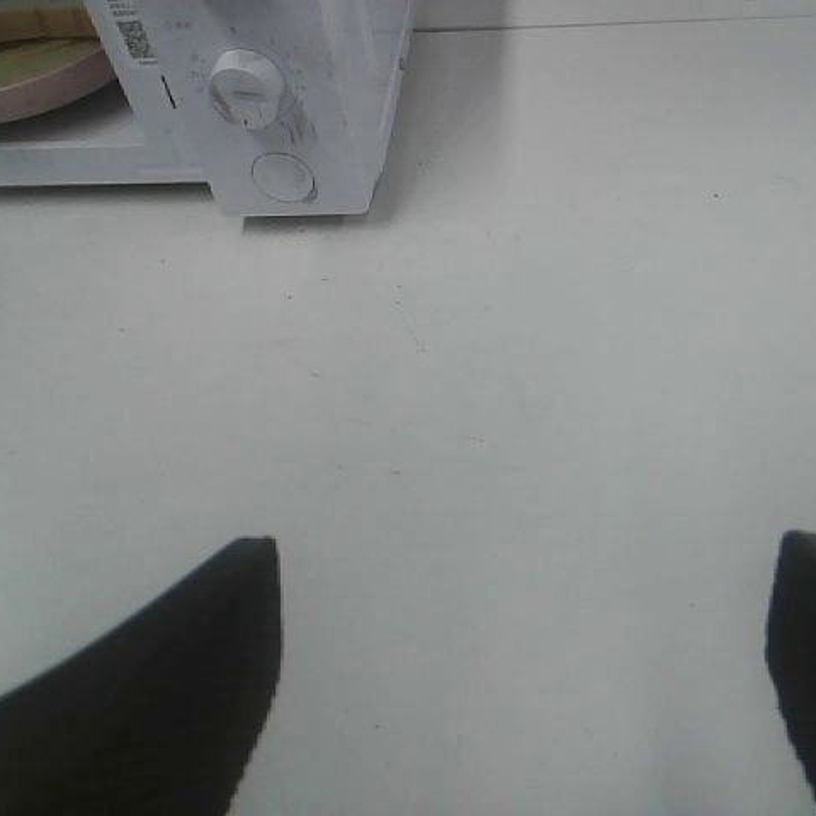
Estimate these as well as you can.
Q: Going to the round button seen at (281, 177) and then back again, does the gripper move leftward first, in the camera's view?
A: yes
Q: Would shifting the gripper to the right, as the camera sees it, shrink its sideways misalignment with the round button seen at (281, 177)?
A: no
